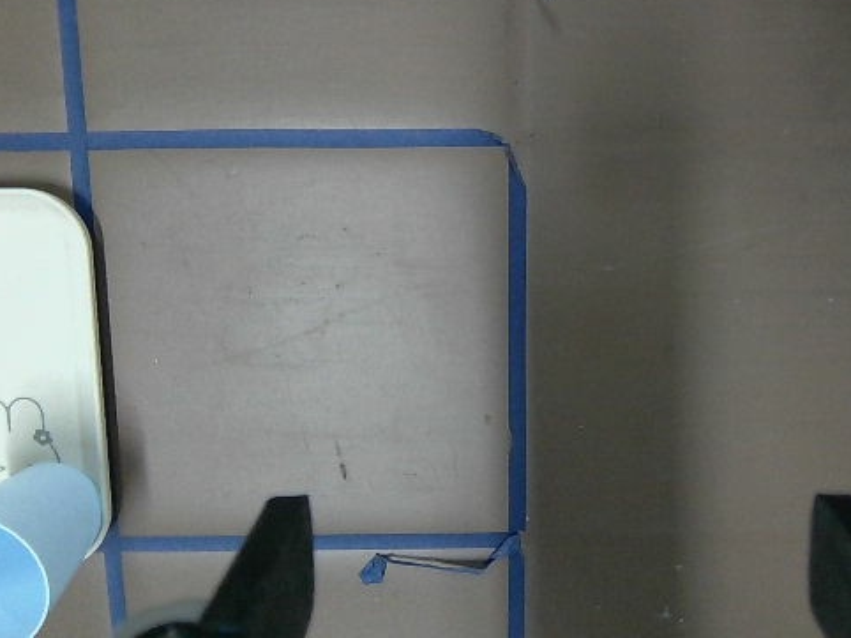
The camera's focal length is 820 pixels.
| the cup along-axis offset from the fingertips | 277 millimeters |
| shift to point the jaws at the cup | Left 289 millimeters and down 172 millimeters |
